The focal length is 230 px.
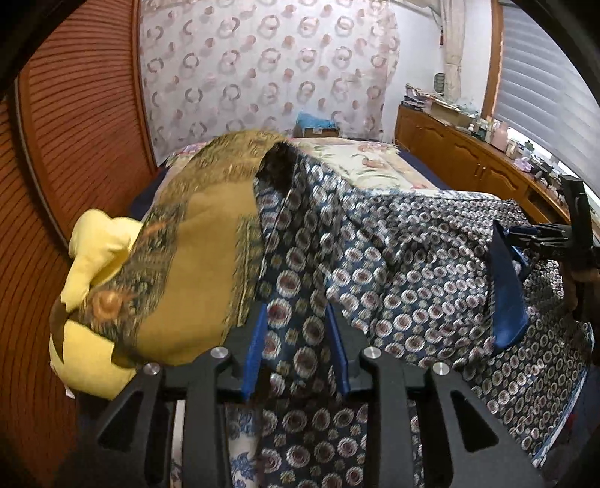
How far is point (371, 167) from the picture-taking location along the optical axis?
3.478ft

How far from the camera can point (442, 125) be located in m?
1.368

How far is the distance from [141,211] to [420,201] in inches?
31.10

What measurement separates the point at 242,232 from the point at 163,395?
128 mm

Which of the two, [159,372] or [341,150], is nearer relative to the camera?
[159,372]

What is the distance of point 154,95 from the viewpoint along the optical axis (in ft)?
4.247

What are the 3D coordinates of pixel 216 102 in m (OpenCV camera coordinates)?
(-0.658, -1.192, 1.510)

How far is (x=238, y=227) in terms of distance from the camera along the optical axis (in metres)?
0.171

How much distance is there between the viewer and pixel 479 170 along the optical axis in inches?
44.82

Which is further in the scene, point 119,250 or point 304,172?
point 119,250

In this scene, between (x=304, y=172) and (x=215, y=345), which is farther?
(x=304, y=172)

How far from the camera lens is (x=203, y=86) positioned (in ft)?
4.542

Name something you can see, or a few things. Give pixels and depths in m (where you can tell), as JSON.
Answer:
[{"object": "yellow plush toy", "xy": [90, 263]}, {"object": "wooden sideboard", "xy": [469, 161], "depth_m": 1.211}, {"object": "mustard-gold patterned cloth", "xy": [195, 244], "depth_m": 0.167}, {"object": "wooden wardrobe", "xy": [75, 131]}]

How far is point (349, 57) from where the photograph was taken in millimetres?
1416

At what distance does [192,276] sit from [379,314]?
0.149 m

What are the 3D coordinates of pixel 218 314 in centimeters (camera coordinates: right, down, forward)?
(-4.7, 3.9, 12.8)

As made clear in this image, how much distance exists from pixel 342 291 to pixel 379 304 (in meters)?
0.043

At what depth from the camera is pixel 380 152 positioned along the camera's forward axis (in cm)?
123.9
